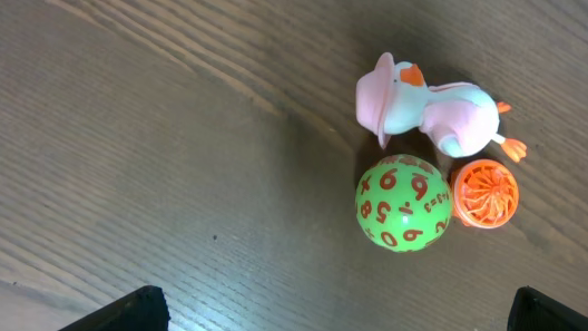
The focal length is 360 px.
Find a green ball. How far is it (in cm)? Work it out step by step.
Pixel: (404, 202)
Edges: (355, 203), (451, 203)
Apparent size = 451 − 355 = 96 px
Physical size ≈ 6.2 cm
Distance = focal length × physical size / apparent size = 360 × 6.2 / 96 = 23.2 cm
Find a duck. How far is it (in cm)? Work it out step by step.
Pixel: (452, 110)
Edges: (356, 89), (525, 151)
Apparent size = √((525 − 356)² + (151 − 89)²) = 180 px
Physical size ≈ 13.3 cm
Distance = focal length × physical size / apparent size = 360 × 13.3 / 180 = 26.6 cm
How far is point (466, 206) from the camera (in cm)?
26.9
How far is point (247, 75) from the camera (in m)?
0.28
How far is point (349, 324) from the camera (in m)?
0.27
